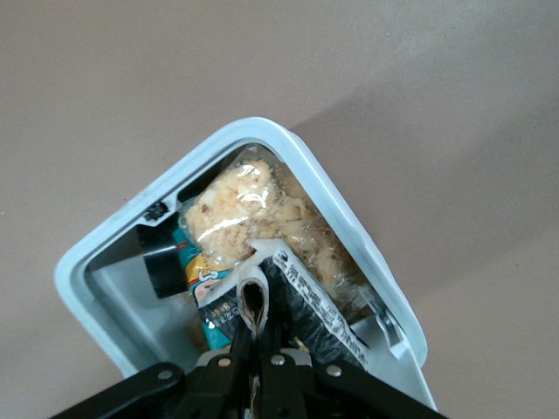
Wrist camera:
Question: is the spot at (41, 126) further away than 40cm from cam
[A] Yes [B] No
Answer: B

